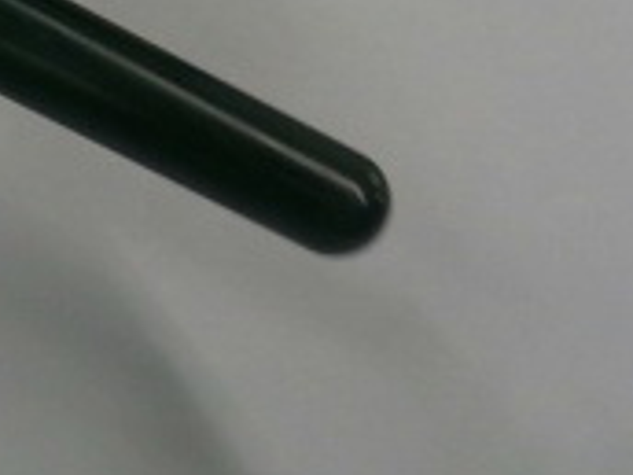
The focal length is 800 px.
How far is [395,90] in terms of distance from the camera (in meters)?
0.222

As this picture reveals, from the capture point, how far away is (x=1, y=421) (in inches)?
5.64

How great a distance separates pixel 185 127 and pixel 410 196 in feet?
0.360

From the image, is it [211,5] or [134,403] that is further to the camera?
[211,5]

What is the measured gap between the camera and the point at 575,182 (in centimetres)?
23.1

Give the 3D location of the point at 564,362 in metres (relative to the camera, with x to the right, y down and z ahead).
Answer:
(0.059, 0.030, 0.199)

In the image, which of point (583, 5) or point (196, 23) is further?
point (583, 5)

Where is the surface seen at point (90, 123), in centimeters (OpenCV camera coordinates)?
(-3.0, -1.5, 10.5)

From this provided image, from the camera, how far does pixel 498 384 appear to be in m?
0.189

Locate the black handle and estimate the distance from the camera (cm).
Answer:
(97,82), 10.3 cm

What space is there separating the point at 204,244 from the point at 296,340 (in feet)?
0.096

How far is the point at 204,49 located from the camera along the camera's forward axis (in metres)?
0.203

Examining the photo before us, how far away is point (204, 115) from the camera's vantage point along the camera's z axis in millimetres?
105

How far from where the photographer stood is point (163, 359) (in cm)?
16.1

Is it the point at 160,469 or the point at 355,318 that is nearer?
the point at 160,469

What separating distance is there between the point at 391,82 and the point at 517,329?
74 mm

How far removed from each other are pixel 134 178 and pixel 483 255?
3.51 inches

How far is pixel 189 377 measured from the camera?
16.1 cm
